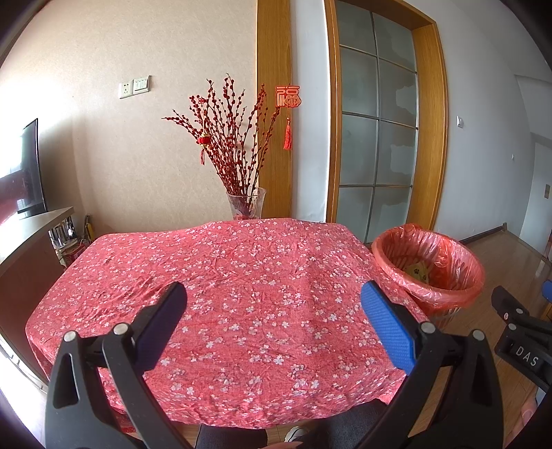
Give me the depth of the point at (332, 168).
The point at (332, 168) is at a depth of 102.2cm.
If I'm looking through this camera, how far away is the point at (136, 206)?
In this image, the depth of the point at (136, 206) is roughly 91.6cm.
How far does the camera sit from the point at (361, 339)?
The estimated depth of the point at (361, 339) from the camera is 22.3cm.
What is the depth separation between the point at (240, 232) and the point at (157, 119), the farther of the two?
The range offset of the point at (157, 119) beyond the point at (240, 232) is 29.8cm.
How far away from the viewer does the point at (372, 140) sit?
From the viewpoint of this photo, the point at (372, 140) is 132.9cm away.
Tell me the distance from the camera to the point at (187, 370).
The distance from the camera to the point at (187, 370) is 18.1cm.
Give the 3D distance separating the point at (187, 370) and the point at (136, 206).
From the point at (187, 370) to the point at (136, 206) it is 99.0cm.
